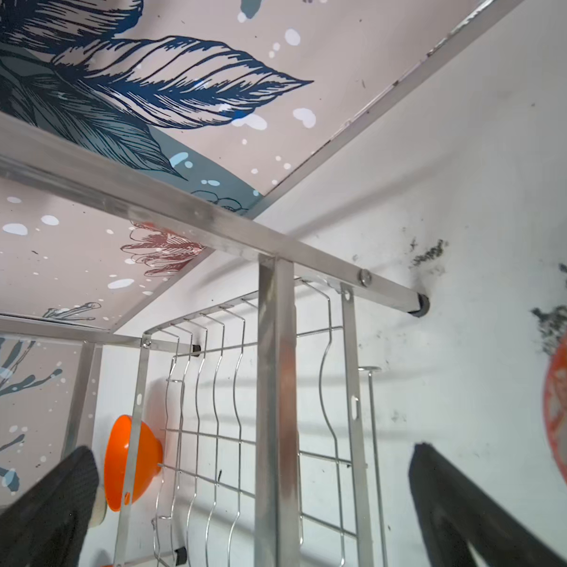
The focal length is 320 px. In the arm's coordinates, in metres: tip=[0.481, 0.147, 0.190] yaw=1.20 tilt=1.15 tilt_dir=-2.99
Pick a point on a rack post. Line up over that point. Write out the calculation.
Rack post: pixel (275, 417)
Where the gripper would land: (459, 448)
Offset right in the image ≈ -0.023 m
Offset up in the image ≈ 0.013 m
Image right, in the arm's axes = (cos(yaw), sin(yaw)) = (cos(1.20), sin(1.20)) = (0.362, 0.932)
Image up, in the arm's axes = (-sin(yaw), cos(yaw)) = (-0.932, 0.362)
Move = offset right × image right + offset up × image up = -0.023 × (0.362, 0.932) + 0.013 × (-0.932, 0.362) = (-0.020, -0.017) m
Target = tip + move = (0.481, 0.147) + (-0.020, -0.017) = (0.461, 0.130) m
Length of the move = √((-0.020)² + (-0.017)²) = 0.026 m
Lined up already (within 0.02 m)? 0.026 ≥ 0.02, so no
